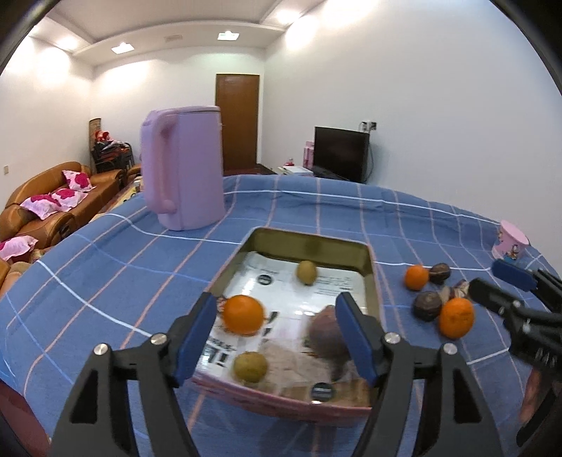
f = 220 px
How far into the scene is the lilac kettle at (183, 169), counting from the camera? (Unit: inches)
12.2

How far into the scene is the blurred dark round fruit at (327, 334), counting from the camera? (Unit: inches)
5.9

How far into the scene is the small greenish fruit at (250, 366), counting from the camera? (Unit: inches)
5.3

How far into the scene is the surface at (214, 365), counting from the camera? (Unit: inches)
5.9

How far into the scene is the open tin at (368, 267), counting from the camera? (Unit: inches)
8.9

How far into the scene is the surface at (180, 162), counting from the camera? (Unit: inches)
11.9

